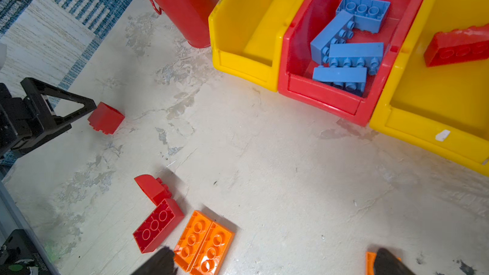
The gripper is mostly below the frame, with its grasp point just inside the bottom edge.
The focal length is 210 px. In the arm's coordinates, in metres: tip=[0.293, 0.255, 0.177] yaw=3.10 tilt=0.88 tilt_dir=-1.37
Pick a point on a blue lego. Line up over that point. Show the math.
Blue lego: pixel (369, 10)
Where the gripper would land: (310, 245)
Error right in the image ~ 0.104 m
Error up in the image ~ 0.275 m
Image right, in the arm's axes = (cos(yaw), sin(yaw)) = (cos(3.10), sin(3.10)) = (-0.999, 0.042)
Image up, in the arm's axes = (-sin(yaw), cos(yaw)) = (-0.042, -0.999)
Move = error right * image right + error up * image up = 0.104 * (-0.999, 0.042) + 0.275 * (-0.042, -0.999) = (-0.115, -0.270) m
New position = tip + move = (0.293, 0.255) + (-0.115, -0.270) = (0.178, -0.015) m
Distance to move = sqrt((-0.115)**2 + (-0.270)**2) = 0.293 m
Lined up before the move (within 0.02 m)? 0.293 >= 0.02, so no
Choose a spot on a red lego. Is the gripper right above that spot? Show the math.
Red lego: pixel (457, 46)
Where the gripper would land: (310, 245)
Error right in the image ~ 0.179 m
Error up in the image ~ 0.189 m
Image right, in the arm's axes = (cos(yaw), sin(yaw)) = (cos(3.10), sin(3.10)) = (-0.999, 0.042)
Image up, in the arm's axes = (-sin(yaw), cos(yaw)) = (-0.042, -0.999)
Move = error right * image right + error up * image up = 0.179 * (-0.999, 0.042) + 0.189 * (-0.042, -0.999) = (-0.187, -0.181) m
New position = tip + move = (0.293, 0.255) + (-0.187, -0.181) = (0.106, 0.074) m
Distance to move = sqrt((-0.187)**2 + (-0.181)**2) = 0.260 m
Lined up (within 0.02 m)? 0.260 >= 0.02, so no
